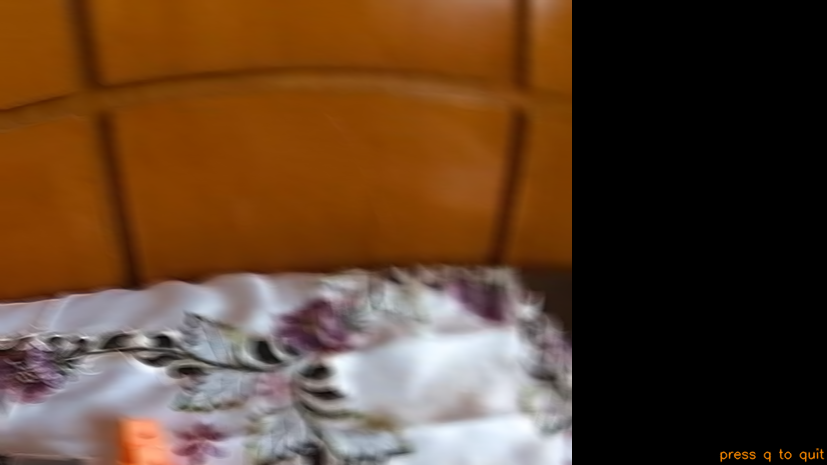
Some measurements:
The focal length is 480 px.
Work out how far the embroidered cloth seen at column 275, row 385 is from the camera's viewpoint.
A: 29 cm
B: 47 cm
A
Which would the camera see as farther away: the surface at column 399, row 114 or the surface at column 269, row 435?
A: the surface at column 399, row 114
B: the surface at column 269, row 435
A
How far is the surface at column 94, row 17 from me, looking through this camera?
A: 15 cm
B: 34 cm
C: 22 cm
B
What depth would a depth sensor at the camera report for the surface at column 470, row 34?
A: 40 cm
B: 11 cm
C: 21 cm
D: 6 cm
A
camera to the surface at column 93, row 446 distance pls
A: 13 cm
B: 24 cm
B
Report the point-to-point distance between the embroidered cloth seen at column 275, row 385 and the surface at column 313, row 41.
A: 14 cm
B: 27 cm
B
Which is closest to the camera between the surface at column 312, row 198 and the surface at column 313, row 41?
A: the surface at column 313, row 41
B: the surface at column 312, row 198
A
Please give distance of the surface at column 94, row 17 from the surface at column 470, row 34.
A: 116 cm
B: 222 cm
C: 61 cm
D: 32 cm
D
